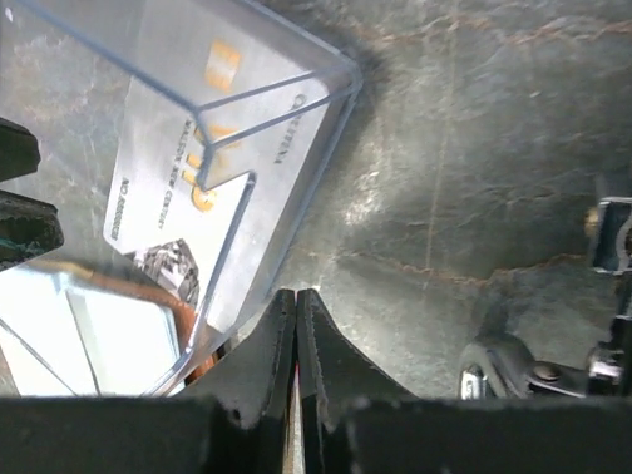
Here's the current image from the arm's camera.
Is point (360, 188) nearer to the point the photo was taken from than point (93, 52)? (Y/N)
Y.

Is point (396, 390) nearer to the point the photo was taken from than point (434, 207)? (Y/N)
Y.

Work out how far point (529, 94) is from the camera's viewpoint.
11.9 cm.

